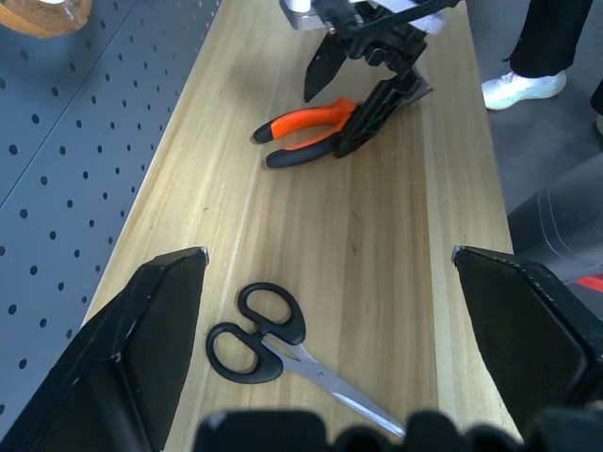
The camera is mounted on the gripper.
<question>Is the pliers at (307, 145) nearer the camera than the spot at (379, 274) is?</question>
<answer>No</answer>
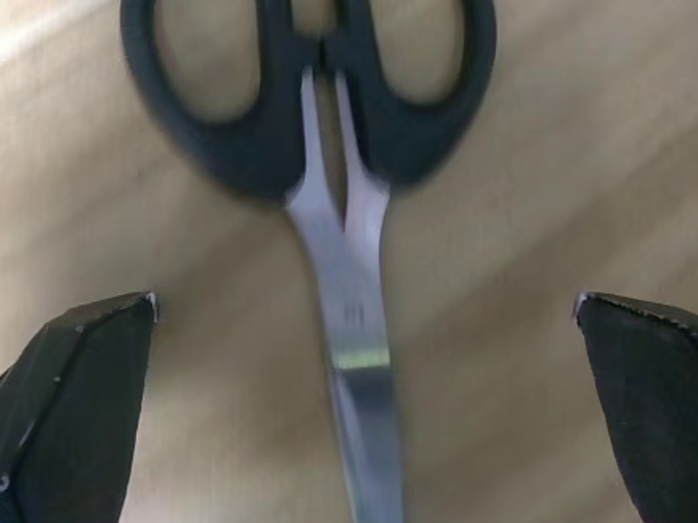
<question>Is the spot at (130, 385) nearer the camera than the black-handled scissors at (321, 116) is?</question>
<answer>Yes</answer>
